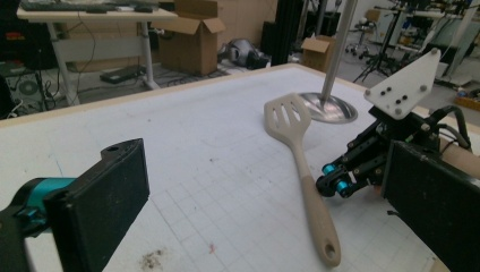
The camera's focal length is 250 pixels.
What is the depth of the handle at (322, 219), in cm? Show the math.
Real size ≈ 2.3 cm
Edges: (310, 224), (330, 217)
Apparent size = sqrt((330 - 310)^2 + (224 - 217)^2) = 21 px
Distance from the camera = focal length * real size / apparent size = 250 * 2.3 / 21 = 27.4 cm
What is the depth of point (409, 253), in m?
0.252
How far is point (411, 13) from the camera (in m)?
3.117
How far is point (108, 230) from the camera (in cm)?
6.5
